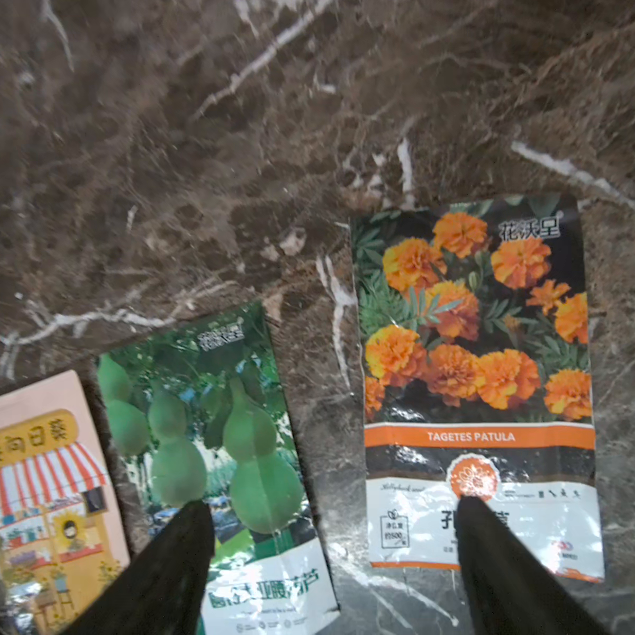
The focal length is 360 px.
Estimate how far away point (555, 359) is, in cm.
17.3
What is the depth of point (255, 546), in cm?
20.0
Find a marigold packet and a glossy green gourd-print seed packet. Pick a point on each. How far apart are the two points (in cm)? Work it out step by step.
Marigold packet: pixel (470, 274), depth ≈ 18.0 cm
Glossy green gourd-print seed packet: pixel (191, 387), depth ≈ 21.3 cm
Difference in the image plane ≈ 16.5 cm
Depth difference = 21.3 - 18.0 = 3.3 cm
Total distance = √(difference in the image plane² + depth difference²) = √(16.5² + 3.3²) = 16.8 cm
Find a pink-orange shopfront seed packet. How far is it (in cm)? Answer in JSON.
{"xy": [50, 508], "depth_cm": 23.5}
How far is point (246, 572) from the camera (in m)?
0.201
